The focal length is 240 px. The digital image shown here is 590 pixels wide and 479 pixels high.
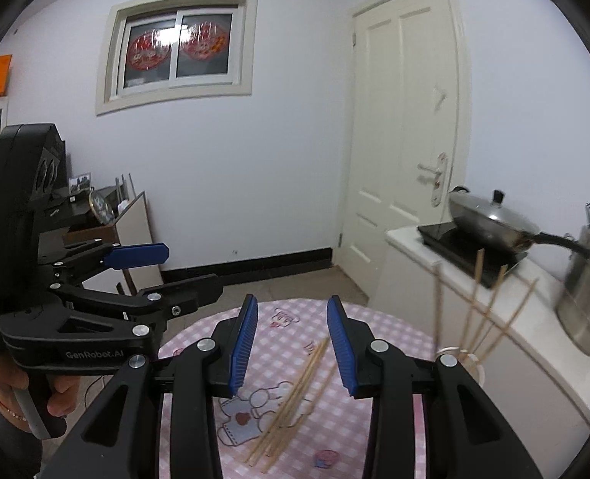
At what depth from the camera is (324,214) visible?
1814 millimetres

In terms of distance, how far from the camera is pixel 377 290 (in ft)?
2.335

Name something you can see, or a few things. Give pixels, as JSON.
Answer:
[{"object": "cup", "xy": [464, 360]}]

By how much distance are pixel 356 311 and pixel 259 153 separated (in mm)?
1284

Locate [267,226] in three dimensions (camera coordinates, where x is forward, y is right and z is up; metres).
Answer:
(1.700, -0.201, 0.095)

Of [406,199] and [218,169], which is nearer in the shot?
[406,199]

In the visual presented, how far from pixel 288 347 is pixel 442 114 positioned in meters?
1.106

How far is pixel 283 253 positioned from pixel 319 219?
1.247 feet

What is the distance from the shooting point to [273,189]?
160.1 cm

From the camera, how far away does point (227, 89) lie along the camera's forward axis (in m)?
1.221

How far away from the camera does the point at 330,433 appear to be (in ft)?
0.751

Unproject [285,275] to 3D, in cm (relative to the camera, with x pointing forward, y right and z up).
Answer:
(179.7, -7.6, -27.3)

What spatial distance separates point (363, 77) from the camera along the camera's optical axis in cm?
124.6

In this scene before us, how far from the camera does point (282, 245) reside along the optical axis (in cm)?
181.3

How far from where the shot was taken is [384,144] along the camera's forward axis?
1234 mm

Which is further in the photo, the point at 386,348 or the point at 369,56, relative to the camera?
the point at 369,56

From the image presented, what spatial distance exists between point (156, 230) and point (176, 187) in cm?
33.4

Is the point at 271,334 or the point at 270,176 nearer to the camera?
the point at 271,334
